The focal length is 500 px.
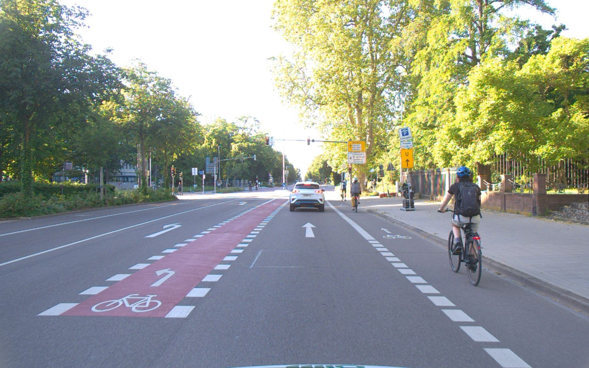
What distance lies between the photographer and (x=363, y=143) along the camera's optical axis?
162 feet

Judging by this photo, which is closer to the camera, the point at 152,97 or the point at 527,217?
the point at 527,217

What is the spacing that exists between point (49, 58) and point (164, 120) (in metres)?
19.2

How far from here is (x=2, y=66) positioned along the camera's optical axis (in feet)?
81.5

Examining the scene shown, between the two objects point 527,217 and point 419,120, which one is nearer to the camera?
point 527,217

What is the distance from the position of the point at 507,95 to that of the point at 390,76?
28449 mm

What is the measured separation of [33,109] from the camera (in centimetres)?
2359

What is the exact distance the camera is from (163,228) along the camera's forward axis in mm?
15928

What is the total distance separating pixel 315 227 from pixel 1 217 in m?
15.3

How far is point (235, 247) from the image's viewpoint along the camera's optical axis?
443 inches

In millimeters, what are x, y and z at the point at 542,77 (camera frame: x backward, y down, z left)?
(-21607, -4298, -10609)

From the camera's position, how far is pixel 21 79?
74.2 ft

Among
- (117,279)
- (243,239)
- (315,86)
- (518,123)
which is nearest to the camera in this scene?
(117,279)

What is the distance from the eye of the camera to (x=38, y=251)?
1099 cm

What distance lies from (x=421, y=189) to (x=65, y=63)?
2484 centimetres

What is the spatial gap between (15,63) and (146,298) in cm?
1834

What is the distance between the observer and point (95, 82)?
2271 centimetres

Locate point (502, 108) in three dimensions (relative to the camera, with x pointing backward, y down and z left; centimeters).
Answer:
(-2057, -289, -844)

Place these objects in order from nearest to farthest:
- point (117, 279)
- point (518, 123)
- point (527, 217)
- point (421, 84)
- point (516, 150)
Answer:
point (117, 279)
point (527, 217)
point (518, 123)
point (516, 150)
point (421, 84)

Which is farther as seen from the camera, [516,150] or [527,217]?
[516,150]

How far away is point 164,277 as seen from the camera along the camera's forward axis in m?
7.69

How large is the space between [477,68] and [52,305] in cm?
1868

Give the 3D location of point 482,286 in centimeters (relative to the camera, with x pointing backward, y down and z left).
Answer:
(-725, 147, -268)
